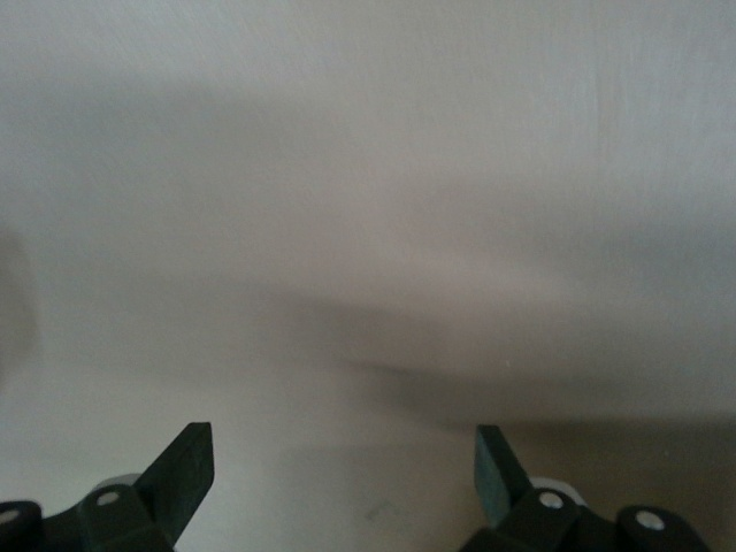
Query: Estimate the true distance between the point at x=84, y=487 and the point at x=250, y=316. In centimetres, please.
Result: 17.1 centimetres.
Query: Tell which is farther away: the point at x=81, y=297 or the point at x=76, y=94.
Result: The point at x=81, y=297.
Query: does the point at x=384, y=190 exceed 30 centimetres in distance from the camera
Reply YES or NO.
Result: NO.
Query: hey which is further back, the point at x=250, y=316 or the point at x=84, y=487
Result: The point at x=84, y=487.
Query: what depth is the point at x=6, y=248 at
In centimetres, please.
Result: 21.8 centimetres.
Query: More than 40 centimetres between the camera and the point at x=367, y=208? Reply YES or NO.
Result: NO.
